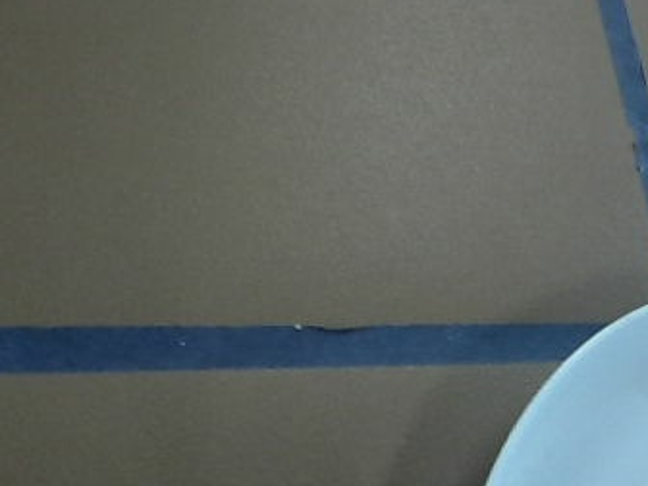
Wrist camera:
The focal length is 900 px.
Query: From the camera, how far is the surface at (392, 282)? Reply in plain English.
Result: The distance from the camera to the surface at (392, 282) is 8.5in.
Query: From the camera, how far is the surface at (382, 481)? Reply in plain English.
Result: The distance from the camera to the surface at (382, 481) is 7.8in.
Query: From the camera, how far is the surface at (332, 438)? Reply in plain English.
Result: The distance from the camera to the surface at (332, 438) is 7.8in.
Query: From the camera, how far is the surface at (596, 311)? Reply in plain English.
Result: The distance from the camera to the surface at (596, 311) is 8.9in.
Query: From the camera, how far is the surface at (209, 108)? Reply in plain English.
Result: The distance from the camera to the surface at (209, 108) is 8.6in.
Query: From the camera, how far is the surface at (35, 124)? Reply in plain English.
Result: The distance from the camera to the surface at (35, 124) is 8.2in.
